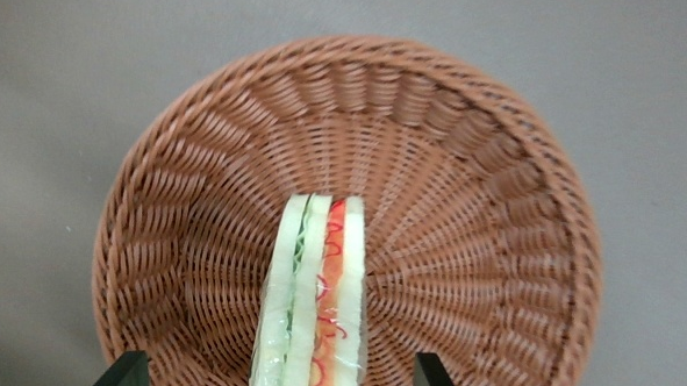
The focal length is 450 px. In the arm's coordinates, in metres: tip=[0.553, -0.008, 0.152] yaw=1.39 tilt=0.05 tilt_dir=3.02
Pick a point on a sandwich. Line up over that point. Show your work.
Sandwich: at (308, 330)
Where the gripper would land: (294, 301)
Error right in the image ~ 0.007 m
Error up in the image ~ -0.012 m
Image right, in the arm's axes = (cos(yaw), sin(yaw)) = (cos(1.39), sin(1.39)) = (0.180, 0.984)
Image up, in the arm's axes = (-sin(yaw), cos(yaw)) = (-0.984, 0.180)
Move = error right * image right + error up * image up = 0.007 * (0.180, 0.984) + (-0.012) * (-0.984, 0.180) = (0.013, 0.005) m
Goal = tip + move = (0.553, -0.008) + (0.013, 0.005) = (0.566, -0.003) m
Distance to move = sqrt(0.013**2 + 0.005**2) = 0.014 m
Lined up to begin with (within 0.02 m)? 0.014 < 0.02, so yes
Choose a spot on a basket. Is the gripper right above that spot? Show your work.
Basket: at (467, 211)
Where the gripper would land: (294, 301)
Error right in the image ~ 0.110 m
Error up in the image ~ 0.039 m
Image right, in the arm's axes = (cos(yaw), sin(yaw)) = (cos(1.39), sin(1.39)) = (0.180, 0.984)
Image up, in the arm's axes = (-sin(yaw), cos(yaw)) = (-0.984, 0.180)
Move = error right * image right + error up * image up = 0.110 * (0.180, 0.984) + 0.039 * (-0.984, 0.180) = (-0.019, 0.115) m
Goal = tip + move = (0.553, -0.008) + (-0.019, 0.115) = (0.534, 0.107) m
Distance to move = sqrt((-0.019)**2 + 0.115**2) = 0.117 m
Lined up (within 0.02 m)? 0.117 >= 0.02, so no
